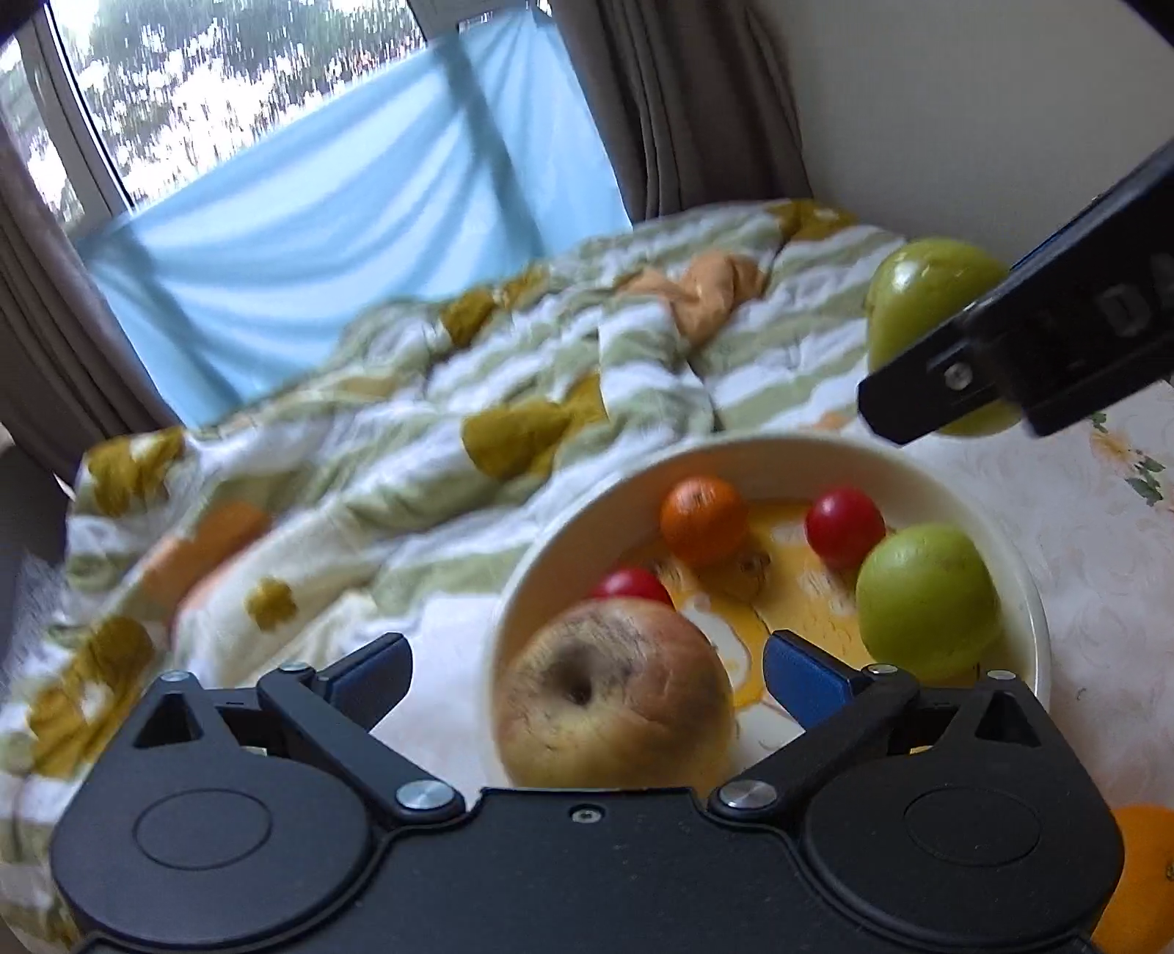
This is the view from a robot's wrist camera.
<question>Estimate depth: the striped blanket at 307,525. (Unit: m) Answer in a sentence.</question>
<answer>The striped blanket at 307,525 is at a depth of 0.587 m.</answer>
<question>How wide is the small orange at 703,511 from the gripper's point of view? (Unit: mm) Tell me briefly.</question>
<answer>Measured across, the small orange at 703,511 comes to 35 mm.</answer>
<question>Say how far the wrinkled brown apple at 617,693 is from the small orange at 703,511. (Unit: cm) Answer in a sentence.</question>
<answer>A string stretched from the wrinkled brown apple at 617,693 to the small orange at 703,511 would measure 9.7 cm.</answer>
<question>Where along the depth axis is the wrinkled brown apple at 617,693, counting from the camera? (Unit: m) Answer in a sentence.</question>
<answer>In camera coordinates, the wrinkled brown apple at 617,693 has a depth of 0.131 m.</answer>
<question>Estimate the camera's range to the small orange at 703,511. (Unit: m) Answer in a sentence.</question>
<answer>The camera is separated from the small orange at 703,511 by 0.208 m.</answer>
